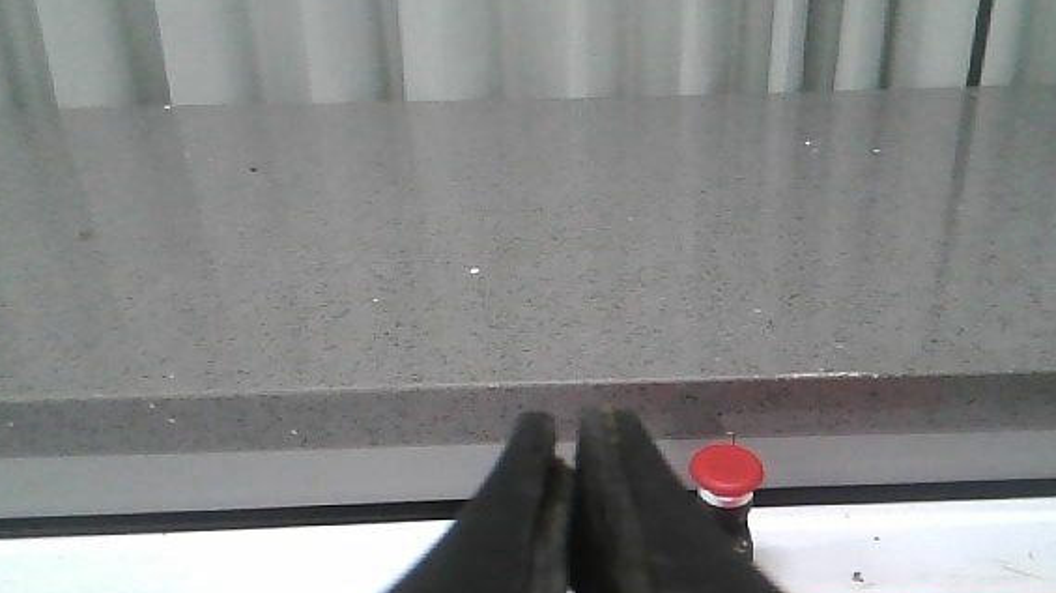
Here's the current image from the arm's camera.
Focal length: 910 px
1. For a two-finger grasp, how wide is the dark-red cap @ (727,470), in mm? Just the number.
38
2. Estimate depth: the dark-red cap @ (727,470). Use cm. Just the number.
48.7
